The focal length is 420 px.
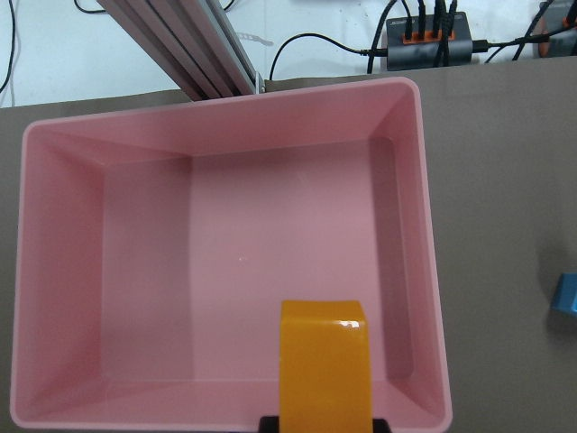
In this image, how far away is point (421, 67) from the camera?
488 millimetres

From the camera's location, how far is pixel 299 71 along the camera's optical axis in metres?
0.54

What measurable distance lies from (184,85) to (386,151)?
7.67 inches

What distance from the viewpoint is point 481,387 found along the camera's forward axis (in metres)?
0.35

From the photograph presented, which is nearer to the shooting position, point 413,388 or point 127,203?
point 413,388

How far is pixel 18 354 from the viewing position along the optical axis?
32.5 centimetres

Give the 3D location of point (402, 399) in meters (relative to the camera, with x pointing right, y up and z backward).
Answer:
(0.087, -0.142, -0.322)

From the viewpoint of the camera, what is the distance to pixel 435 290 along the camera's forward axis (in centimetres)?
27.5

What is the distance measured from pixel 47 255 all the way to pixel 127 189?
0.10 meters

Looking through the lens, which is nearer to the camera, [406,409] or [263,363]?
[406,409]

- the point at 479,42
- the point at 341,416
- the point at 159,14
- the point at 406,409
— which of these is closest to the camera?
the point at 341,416

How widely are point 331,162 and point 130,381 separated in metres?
0.29

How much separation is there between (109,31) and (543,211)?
0.60 m

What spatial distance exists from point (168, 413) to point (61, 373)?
11.9 centimetres

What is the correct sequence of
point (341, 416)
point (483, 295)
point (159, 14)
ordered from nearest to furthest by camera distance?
point (341, 416) < point (159, 14) < point (483, 295)

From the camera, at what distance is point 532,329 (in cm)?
35.3

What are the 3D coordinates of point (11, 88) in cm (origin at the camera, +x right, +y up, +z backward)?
(-41.5, 18.8, -61.9)

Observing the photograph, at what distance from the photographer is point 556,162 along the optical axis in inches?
14.53

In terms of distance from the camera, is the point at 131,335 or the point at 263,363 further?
the point at 131,335

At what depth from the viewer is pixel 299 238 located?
39.7 centimetres

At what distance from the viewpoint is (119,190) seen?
17.22 inches

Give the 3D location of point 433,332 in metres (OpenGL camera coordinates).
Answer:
(0.097, -0.080, -0.283)

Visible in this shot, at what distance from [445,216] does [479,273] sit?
0.06 metres
